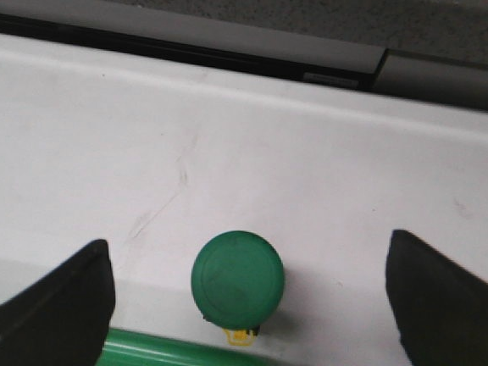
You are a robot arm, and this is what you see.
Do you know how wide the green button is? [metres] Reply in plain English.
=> To fit around the green button, the fingers should spread 0.037m.
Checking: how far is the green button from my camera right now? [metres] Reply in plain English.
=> The estimated depth of the green button from the camera is 0.168m.
